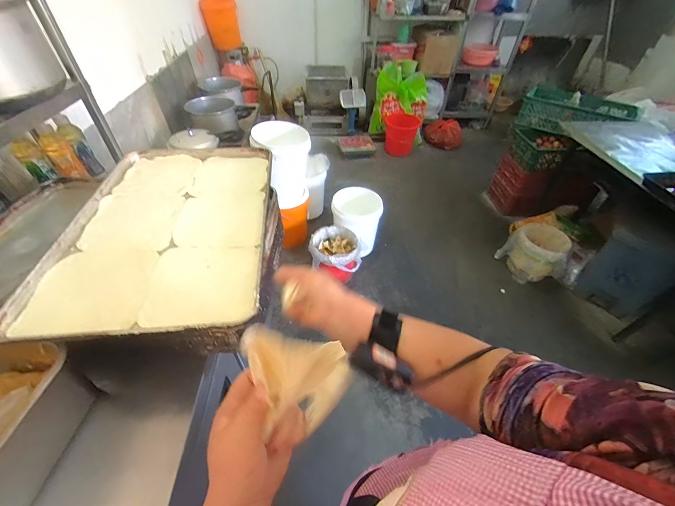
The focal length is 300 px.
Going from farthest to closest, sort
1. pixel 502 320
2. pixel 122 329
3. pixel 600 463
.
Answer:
pixel 502 320
pixel 122 329
pixel 600 463

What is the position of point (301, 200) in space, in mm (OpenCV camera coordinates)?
(-219, -322, 1812)

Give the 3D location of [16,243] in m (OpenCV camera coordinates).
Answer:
(-0.721, -0.020, 0.672)

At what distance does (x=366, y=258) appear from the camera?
183.7 cm

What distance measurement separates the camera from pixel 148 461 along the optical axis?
523mm

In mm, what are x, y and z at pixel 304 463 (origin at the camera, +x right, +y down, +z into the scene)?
(-135, 859, 1214)

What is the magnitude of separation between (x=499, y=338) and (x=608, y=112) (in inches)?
59.61

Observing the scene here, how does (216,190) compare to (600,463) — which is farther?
(216,190)

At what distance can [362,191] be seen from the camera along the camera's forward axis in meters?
1.804

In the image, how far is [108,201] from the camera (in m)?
0.698

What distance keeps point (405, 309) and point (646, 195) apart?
3.907 feet

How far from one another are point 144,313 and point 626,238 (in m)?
2.049

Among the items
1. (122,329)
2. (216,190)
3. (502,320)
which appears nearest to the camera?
(122,329)

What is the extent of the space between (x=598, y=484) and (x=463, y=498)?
92 millimetres

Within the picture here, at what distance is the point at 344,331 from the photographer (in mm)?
382

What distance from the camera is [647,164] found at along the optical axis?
4.586 ft

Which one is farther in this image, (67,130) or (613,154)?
(613,154)

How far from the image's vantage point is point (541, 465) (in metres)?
0.211

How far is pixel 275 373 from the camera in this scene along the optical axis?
238mm

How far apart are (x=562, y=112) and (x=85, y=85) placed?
8.305 ft

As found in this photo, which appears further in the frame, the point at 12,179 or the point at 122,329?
the point at 12,179

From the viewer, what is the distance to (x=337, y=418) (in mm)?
1277

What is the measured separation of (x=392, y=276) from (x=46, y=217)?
151.5 cm
